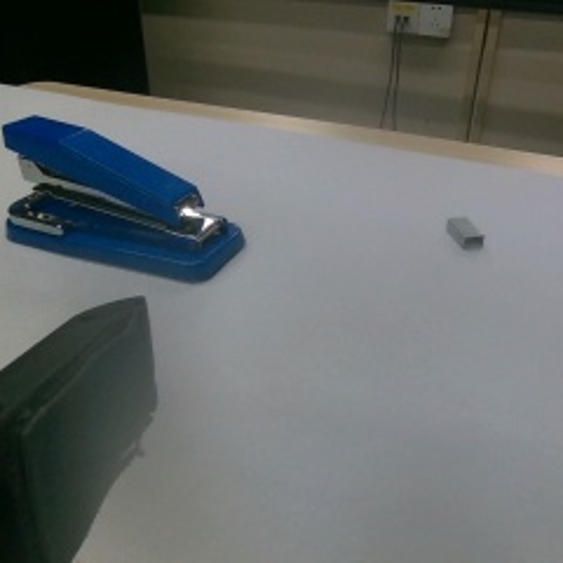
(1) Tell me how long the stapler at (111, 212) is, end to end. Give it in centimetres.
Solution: 12.7 centimetres
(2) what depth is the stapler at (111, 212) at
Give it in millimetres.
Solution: 273 millimetres
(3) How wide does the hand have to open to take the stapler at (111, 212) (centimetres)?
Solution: 5.9 centimetres
